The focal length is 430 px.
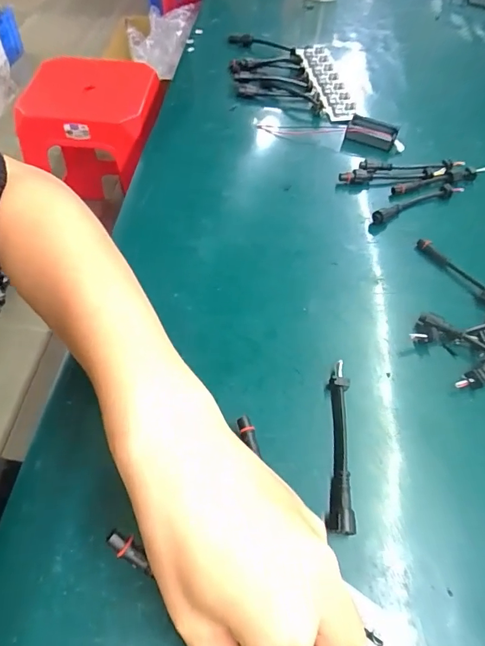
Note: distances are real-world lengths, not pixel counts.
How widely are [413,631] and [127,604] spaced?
0.146 meters

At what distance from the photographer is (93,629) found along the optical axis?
211 millimetres

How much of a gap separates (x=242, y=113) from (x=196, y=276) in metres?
0.243

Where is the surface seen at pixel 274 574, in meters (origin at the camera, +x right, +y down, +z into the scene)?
(0.011, 0.089, 0.152)

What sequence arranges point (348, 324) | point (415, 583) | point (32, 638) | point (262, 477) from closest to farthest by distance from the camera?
point (262, 477) → point (32, 638) → point (415, 583) → point (348, 324)

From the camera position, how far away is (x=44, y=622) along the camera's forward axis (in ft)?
0.691

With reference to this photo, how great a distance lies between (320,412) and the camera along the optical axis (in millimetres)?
296

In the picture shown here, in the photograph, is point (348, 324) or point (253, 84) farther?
point (253, 84)

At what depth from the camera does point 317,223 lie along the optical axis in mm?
389

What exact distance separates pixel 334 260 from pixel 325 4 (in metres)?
0.582

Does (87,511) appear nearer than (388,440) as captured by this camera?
Yes

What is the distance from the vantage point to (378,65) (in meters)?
0.585

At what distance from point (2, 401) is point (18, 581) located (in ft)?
3.259

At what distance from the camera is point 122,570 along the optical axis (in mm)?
225

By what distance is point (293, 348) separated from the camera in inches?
12.46

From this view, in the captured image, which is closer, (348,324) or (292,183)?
(348,324)

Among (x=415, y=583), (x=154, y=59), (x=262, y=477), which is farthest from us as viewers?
(x=154, y=59)

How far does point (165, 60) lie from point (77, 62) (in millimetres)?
291

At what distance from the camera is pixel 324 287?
351mm

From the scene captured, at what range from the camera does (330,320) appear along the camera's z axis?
332 mm

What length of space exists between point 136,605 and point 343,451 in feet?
0.458

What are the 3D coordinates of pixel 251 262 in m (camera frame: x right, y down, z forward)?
(0.008, -0.051, 0.359)

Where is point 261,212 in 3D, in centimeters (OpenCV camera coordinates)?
(1.8, -10.1, 39.2)
